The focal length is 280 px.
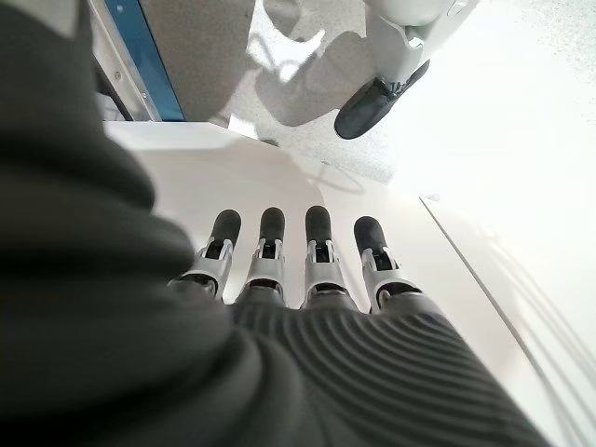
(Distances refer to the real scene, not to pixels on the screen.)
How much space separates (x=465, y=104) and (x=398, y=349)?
1.877 ft

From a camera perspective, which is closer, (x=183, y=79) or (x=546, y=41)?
(x=546, y=41)

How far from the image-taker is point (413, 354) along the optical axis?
6.0 cm

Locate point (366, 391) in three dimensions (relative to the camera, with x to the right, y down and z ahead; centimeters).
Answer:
(1.8, 3.2, 5.3)

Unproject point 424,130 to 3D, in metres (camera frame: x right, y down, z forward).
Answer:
(0.280, -0.176, 0.517)

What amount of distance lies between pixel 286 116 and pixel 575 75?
0.472m

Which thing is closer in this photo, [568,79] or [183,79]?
[568,79]

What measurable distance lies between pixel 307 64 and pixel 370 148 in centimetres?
19.8

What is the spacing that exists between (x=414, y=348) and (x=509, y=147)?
23.43 inches

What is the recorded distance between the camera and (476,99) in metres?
0.473

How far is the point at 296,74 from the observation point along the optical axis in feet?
1.674

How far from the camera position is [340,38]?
46.8 cm

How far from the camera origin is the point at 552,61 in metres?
0.418

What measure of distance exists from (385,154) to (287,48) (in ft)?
0.888

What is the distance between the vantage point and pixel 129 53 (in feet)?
1.063

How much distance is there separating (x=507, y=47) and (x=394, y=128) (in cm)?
19.9

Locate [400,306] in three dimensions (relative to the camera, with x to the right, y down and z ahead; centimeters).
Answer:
(3.6, 2.3, 7.9)

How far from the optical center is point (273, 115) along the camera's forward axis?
22.13 inches

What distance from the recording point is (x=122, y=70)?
1.071ft

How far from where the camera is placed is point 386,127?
1.744 ft
